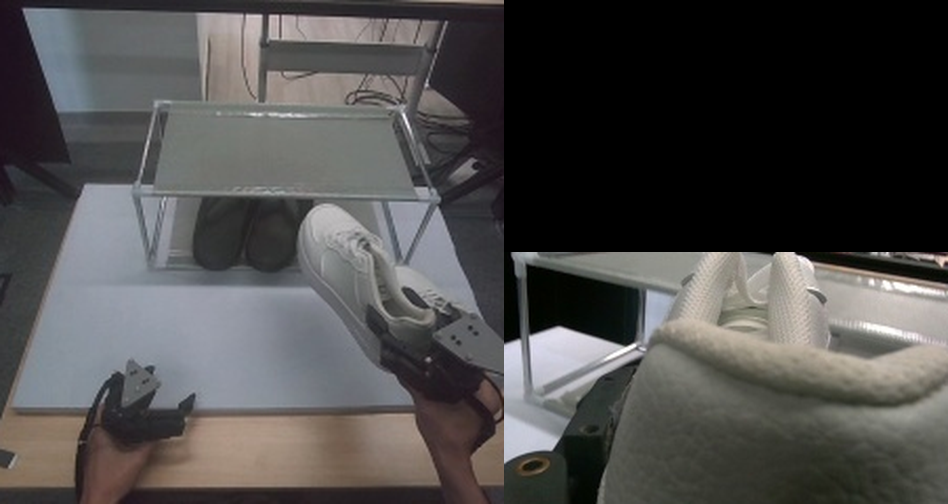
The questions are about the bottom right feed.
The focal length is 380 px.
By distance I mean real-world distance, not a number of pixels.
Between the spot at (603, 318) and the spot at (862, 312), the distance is 1.479 m.
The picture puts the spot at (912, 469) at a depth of 0.053 m.
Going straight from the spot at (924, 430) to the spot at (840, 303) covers 0.364 m.
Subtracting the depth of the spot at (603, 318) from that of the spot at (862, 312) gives -1.298 m.
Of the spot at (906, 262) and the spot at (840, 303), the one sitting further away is the spot at (906, 262).
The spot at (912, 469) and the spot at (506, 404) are 0.523 m apart.
